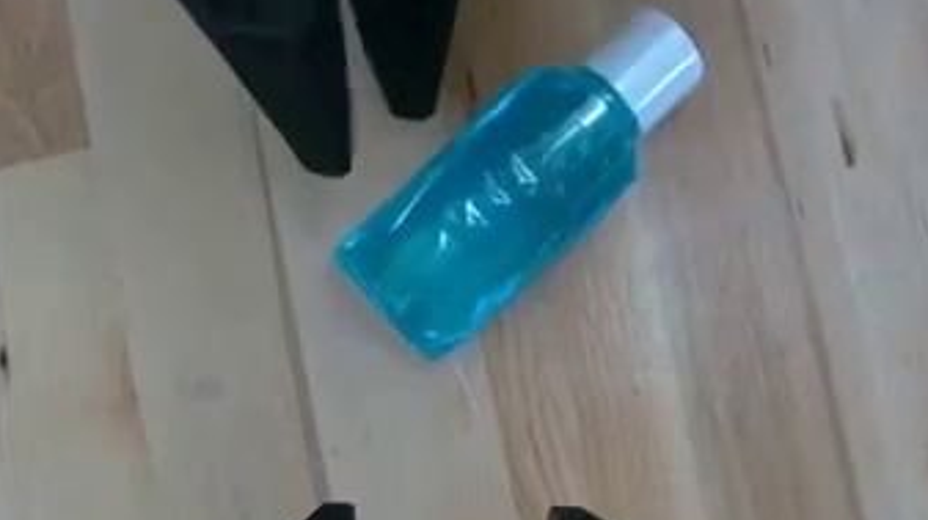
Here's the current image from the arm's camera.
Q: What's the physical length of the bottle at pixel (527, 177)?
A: I'd put the bottle at pixel (527, 177) at 0.091 metres.
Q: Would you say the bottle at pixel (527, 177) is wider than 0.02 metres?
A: Yes.
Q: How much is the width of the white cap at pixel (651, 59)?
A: I'd put it at 0.020 metres.
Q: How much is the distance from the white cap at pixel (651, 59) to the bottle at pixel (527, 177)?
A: Roughly 0.037 metres in a straight line.
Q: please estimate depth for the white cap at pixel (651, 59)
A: Roughly 0.195 metres.
